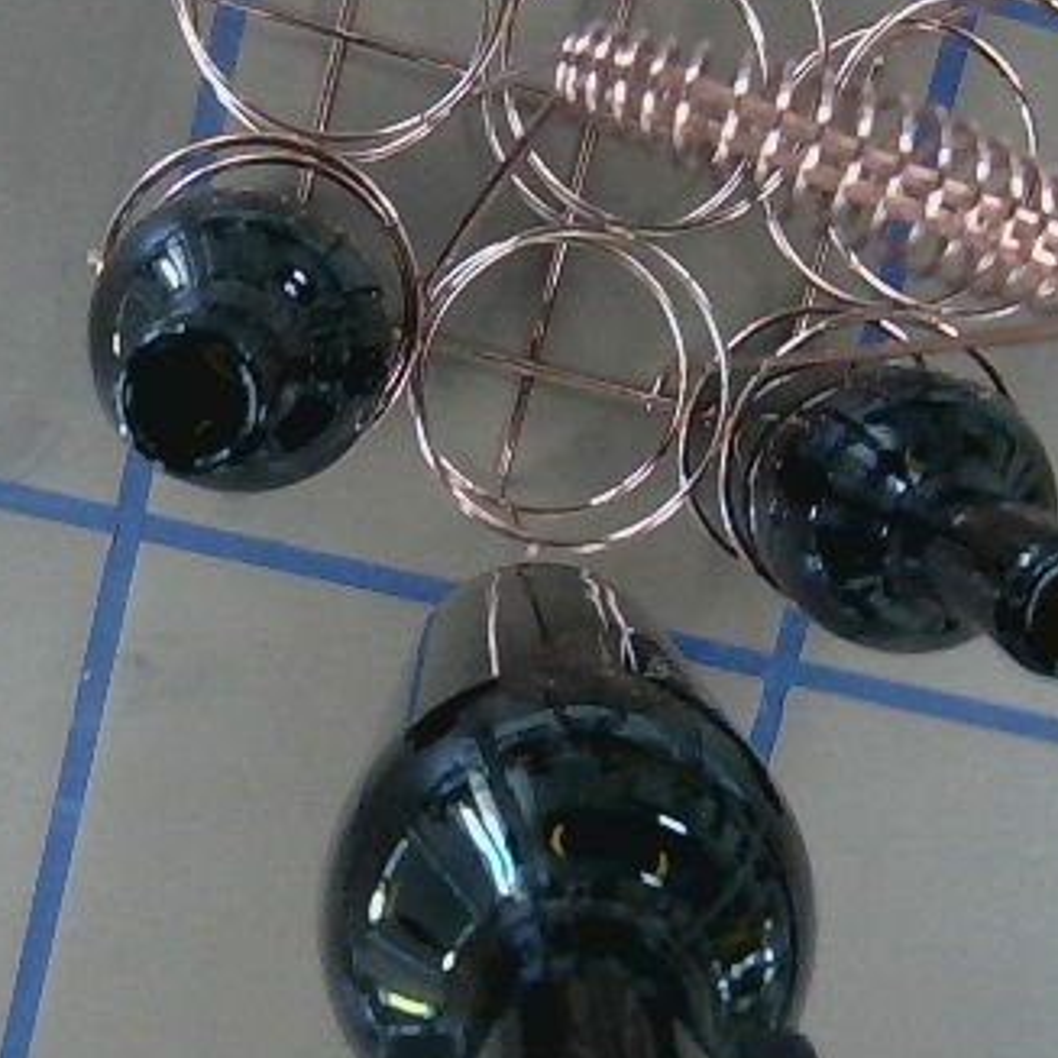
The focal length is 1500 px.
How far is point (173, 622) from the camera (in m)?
0.521
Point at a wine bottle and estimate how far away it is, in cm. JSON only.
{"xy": [241, 331], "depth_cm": 25.7}
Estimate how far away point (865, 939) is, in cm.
56.5
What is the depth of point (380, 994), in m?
0.202
